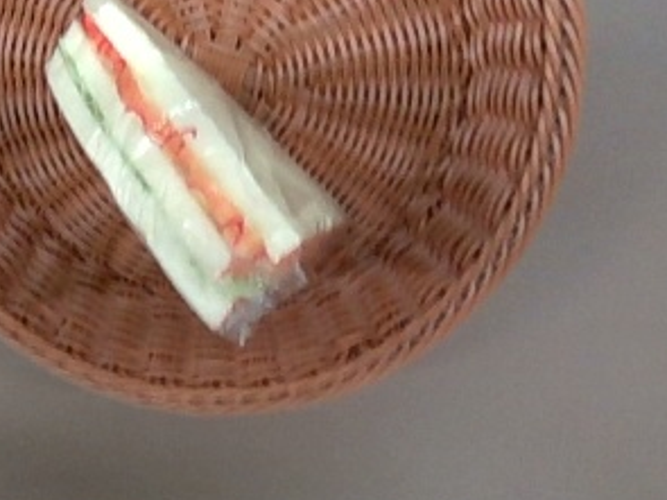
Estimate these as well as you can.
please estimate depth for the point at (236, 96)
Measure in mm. About 390 millimeters
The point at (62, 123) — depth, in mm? About 388 millimeters
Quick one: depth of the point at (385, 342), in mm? About 395 millimeters
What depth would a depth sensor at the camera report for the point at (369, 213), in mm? About 419 millimeters
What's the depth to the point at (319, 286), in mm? About 426 millimeters
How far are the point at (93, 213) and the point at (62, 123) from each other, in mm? About 46 millimeters
